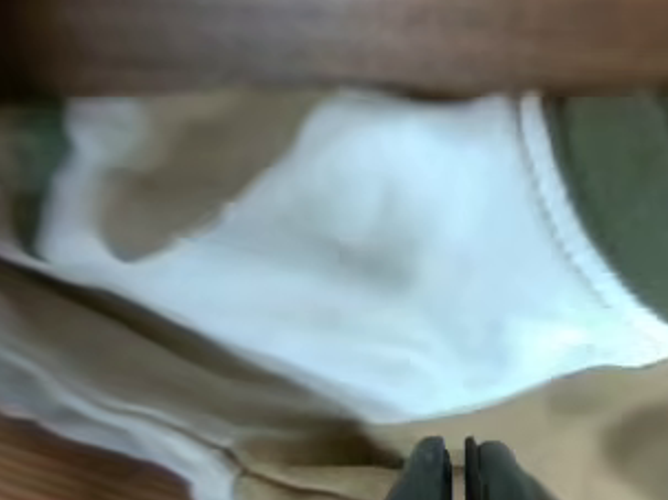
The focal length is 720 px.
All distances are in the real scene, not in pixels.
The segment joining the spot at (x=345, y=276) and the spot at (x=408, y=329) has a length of 0.5 inches.
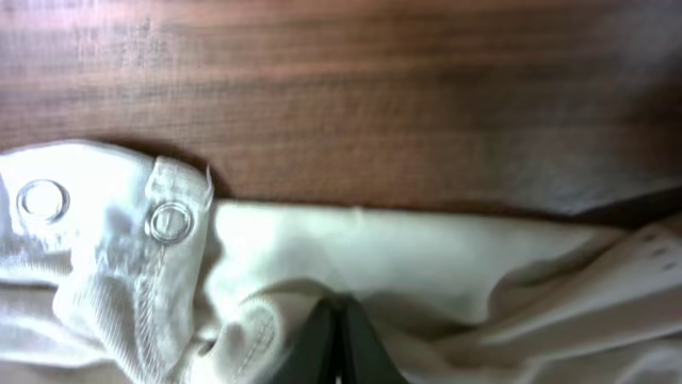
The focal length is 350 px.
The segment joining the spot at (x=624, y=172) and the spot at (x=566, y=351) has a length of 2.0 inches.
